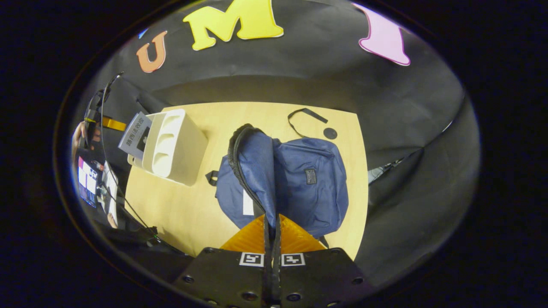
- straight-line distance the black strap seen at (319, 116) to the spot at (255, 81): 12 inches
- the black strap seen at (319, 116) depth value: 21 inches
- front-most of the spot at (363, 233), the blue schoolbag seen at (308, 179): the blue schoolbag seen at (308, 179)
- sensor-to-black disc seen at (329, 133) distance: 20 inches
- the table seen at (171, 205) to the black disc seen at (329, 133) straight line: 28 inches
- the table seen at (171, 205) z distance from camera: 16 inches
